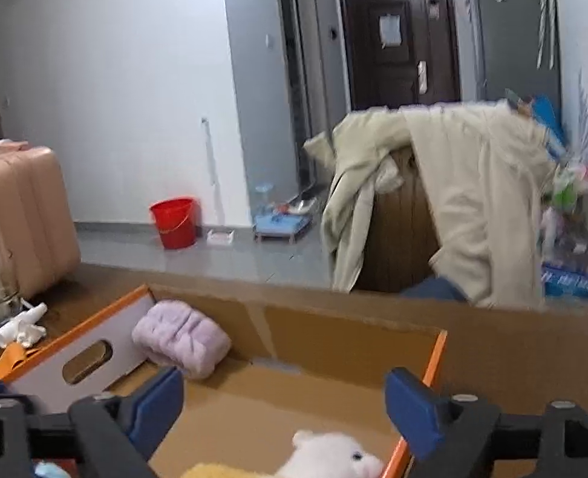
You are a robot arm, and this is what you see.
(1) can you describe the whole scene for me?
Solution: an open cardboard box with orange edges sits on a brown surface, holding a rolled lilac fuzzy item and a white stuffed animal, with dark gripper parts at the bottom corners. behind it there's a chair draped with cream-colored clothing and a pink suitcase off to the left. further back are a red bucket on a shiny floor, a pale wall and a dark door.
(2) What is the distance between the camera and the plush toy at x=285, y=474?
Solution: 0.25 meters
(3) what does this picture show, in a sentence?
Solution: it's a gripper's view over an open box of soft items in a lived-in room, with a clothes-covered chair and a door behind it.
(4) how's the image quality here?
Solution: it's a bit soft and blurry, but the main things are still easy to make out.
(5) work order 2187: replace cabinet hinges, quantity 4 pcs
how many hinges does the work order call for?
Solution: it calls for 4 pcs.
